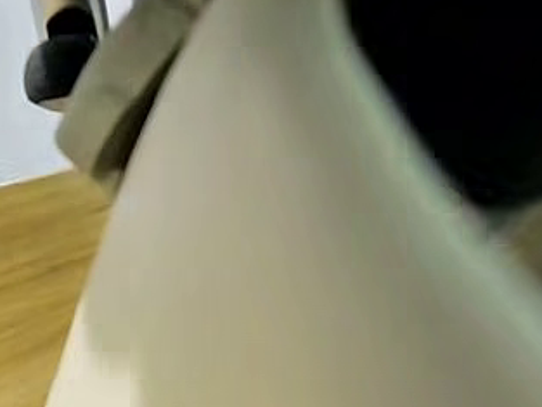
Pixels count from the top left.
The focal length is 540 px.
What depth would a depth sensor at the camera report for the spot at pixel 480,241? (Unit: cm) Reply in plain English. That's 7.8 centimeters.
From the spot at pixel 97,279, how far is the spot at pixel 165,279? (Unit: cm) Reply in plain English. The distance is about 1.6 centimeters.
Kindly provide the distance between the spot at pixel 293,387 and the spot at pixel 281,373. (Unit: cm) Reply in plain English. 0.2 centimeters or so.
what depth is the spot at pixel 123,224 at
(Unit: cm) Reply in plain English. Approximately 7.4 centimeters.
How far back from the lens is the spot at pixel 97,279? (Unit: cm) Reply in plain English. Around 8.0 centimeters.
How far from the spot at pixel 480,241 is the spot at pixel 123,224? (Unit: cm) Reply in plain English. About 5.0 centimeters.
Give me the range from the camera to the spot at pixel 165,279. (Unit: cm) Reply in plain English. It's roughly 6.9 centimeters from the lens.
